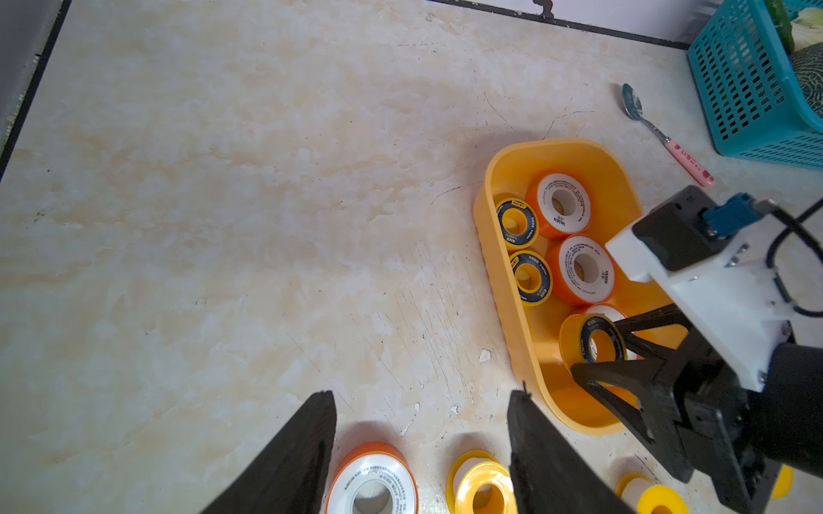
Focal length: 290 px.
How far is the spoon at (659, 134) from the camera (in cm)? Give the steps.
Physical size ≈ 16.8 cm
Edge pixels: (622, 93), (707, 187)
Size in pixels = √((707 - 622)² + (187 - 93)²) = 127 px
Depth = focal length · physical size / size in pixels = 290 · 16.8 / 127 = 38.4 cm
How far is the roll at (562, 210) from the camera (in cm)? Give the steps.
Physical size ≈ 6.8 cm
Edge pixels: (547, 173), (572, 234)
Size in pixels = √((572 - 547)² + (234 - 173)²) = 66 px
Depth = focal length · physical size / size in pixels = 290 · 6.8 / 66 = 29.9 cm
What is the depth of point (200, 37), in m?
0.322
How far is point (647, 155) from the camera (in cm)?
39.2
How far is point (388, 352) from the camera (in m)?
0.269
